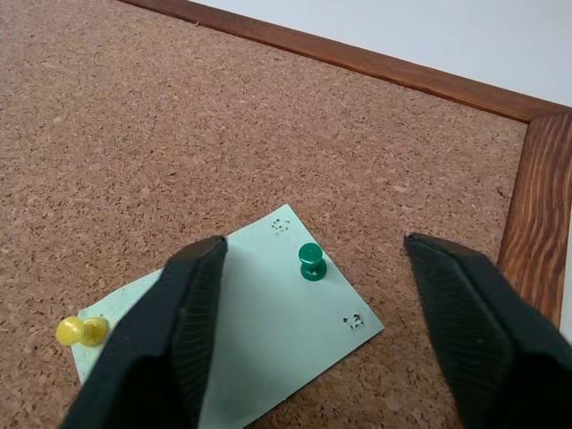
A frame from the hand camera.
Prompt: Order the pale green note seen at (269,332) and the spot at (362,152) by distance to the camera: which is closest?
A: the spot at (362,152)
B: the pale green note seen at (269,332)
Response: B: the pale green note seen at (269,332)

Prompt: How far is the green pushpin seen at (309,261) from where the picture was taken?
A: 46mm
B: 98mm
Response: B: 98mm

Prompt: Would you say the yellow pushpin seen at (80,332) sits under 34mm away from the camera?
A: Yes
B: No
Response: B: No

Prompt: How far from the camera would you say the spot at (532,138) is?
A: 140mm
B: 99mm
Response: A: 140mm

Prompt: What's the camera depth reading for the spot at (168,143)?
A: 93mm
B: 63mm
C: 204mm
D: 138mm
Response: D: 138mm

